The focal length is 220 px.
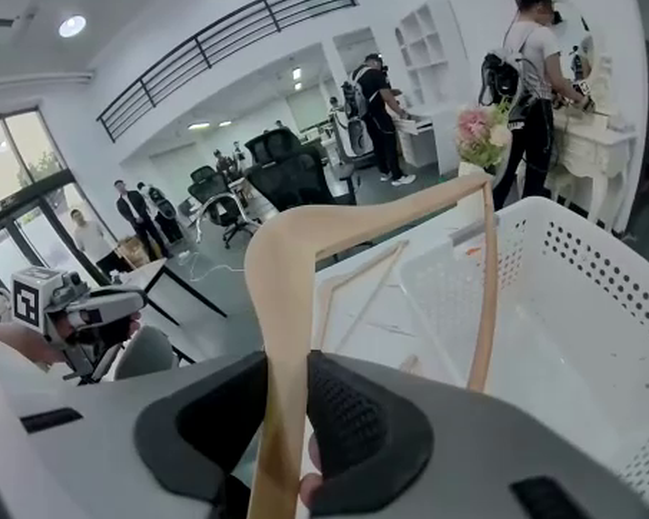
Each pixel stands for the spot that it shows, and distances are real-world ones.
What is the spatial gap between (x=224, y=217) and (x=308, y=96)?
11.465ft

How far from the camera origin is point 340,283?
1.864 ft

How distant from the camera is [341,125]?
325.8 cm

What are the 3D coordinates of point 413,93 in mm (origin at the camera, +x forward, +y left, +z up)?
(2424, -1274, 2182)

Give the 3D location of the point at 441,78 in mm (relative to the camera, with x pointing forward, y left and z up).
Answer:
(1900, -1415, 1997)

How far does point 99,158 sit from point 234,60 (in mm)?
3668

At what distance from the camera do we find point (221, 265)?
252.0 centimetres

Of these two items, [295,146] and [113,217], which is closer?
[295,146]

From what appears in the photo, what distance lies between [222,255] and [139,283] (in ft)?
5.366

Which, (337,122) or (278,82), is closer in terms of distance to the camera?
(337,122)

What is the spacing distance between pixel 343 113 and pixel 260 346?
11.407ft

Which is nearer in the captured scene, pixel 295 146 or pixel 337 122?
pixel 295 146

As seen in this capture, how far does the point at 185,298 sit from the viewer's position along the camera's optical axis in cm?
220.7

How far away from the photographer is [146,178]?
4069mm

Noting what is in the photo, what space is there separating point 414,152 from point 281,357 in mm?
3126

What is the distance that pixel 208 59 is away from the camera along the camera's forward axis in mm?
2731

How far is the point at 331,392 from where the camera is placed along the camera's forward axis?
0.294ft

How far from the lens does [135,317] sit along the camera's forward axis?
236 mm

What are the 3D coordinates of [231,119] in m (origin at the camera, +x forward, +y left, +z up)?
(3.935, 1.973, 3.098)

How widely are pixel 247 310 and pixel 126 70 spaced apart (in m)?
5.499

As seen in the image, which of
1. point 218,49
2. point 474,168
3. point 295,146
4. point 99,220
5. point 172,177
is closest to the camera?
point 474,168

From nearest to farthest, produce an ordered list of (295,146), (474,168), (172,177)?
1. (474,168)
2. (295,146)
3. (172,177)

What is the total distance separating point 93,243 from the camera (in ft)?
7.741
